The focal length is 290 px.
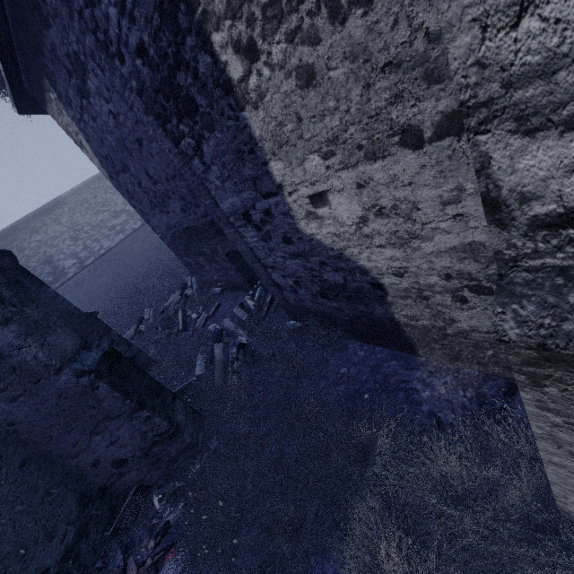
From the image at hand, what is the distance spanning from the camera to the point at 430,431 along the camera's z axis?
2975 millimetres

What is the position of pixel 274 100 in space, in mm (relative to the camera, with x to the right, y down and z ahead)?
(-99, -1517, 2340)

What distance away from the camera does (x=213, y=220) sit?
20.9 feet

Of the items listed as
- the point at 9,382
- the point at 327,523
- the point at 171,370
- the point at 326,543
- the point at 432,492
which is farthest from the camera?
the point at 171,370

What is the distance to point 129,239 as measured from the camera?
26031 mm

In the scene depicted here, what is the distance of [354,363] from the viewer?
165 inches

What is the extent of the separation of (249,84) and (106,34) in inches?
80.0

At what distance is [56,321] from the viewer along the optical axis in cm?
357

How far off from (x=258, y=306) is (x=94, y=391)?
3940mm

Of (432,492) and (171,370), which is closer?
(432,492)

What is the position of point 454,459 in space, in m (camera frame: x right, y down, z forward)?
(1.40, 1.44, 2.39)

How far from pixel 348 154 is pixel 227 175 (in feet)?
5.80

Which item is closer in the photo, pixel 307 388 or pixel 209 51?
pixel 209 51

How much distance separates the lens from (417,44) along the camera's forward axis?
154 cm

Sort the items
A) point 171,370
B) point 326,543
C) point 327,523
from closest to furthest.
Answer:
point 326,543, point 327,523, point 171,370

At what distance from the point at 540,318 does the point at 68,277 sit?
29.2 metres

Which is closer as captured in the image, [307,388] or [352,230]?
[352,230]

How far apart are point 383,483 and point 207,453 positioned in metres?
2.32

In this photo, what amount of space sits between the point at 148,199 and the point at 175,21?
20.0 ft

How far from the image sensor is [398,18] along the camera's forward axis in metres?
1.51

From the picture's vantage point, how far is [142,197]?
800 centimetres

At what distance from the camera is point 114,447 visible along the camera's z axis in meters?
3.78

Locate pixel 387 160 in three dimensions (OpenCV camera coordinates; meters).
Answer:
(0.74, -0.93, 2.10)
